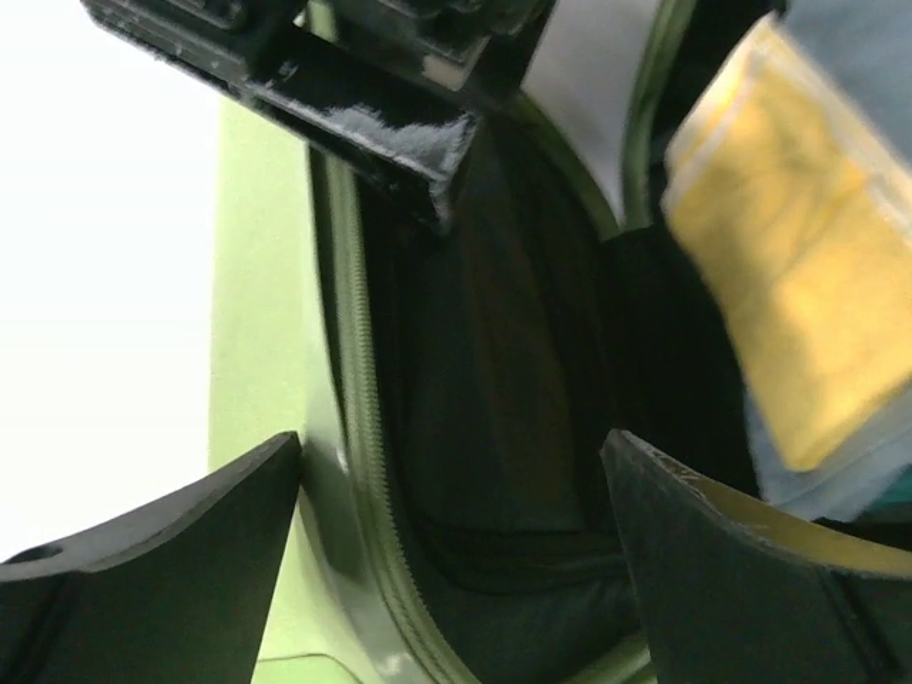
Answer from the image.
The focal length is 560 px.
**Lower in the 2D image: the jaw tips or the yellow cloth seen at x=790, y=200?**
the jaw tips

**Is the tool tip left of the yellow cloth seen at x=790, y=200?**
yes

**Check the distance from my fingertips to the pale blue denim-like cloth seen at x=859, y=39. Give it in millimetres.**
272 millimetres

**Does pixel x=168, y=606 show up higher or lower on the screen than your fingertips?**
lower

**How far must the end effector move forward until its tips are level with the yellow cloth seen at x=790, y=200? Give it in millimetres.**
163 millimetres

